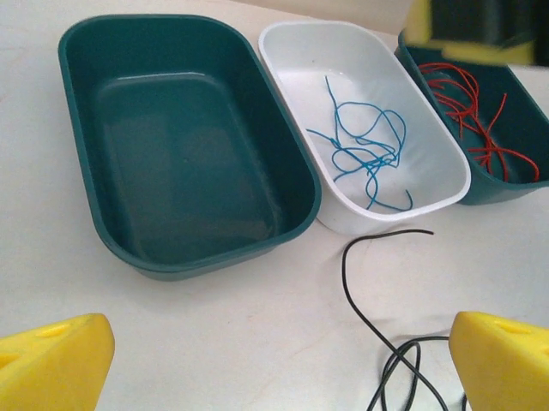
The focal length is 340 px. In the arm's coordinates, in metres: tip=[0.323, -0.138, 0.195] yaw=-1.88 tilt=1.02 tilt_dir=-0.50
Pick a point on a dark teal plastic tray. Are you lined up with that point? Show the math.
Dark teal plastic tray: pixel (201, 179)
Spot straight below the gripper: (208, 377)
Offset right in the picture ≈ -0.023 m
Offset up in the picture ≈ 0.163 m
Picture right, in the arm's axes = (cos(yaw), sin(yaw)) = (cos(-1.88), sin(-1.88)) = (-0.304, -0.953)
Picture up, in the arm's axes = (-sin(yaw), cos(yaw)) = (0.953, -0.304)
Move = offset right · picture right + offset up · picture up = -0.023 · (-0.304, -0.953) + 0.163 · (0.953, -0.304) = (0.162, -0.028) m
Target = tip + move = (0.323, -0.138) + (0.162, -0.028) = (0.485, -0.166) m
Length of the move = √(0.162² + (-0.028)²) = 0.164 m
Lined up (within 0.02 m)? 0.164 ≥ 0.02, so no
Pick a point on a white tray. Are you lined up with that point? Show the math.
White tray: pixel (302, 51)
Spot straight below the gripper: (208, 377)
Offset right in the picture ≈ 0.073 m
Offset up in the picture ≈ 0.341 m
Picture right, in the arm's axes = (cos(yaw), sin(yaw)) = (cos(-1.88), sin(-1.88)) = (-0.304, -0.953)
Picture up, in the arm's axes = (-sin(yaw), cos(yaw)) = (0.953, -0.304)
Move = offset right · picture right + offset up · picture up = 0.073 · (-0.304, -0.953) + 0.341 · (0.953, -0.304) = (0.303, -0.173) m
Target = tip + move = (0.323, -0.138) + (0.303, -0.173) = (0.626, -0.311) m
Length of the move = √(0.303² + (-0.173)²) = 0.349 m
Lined up (within 0.02 m)? 0.349 ≥ 0.02, so no
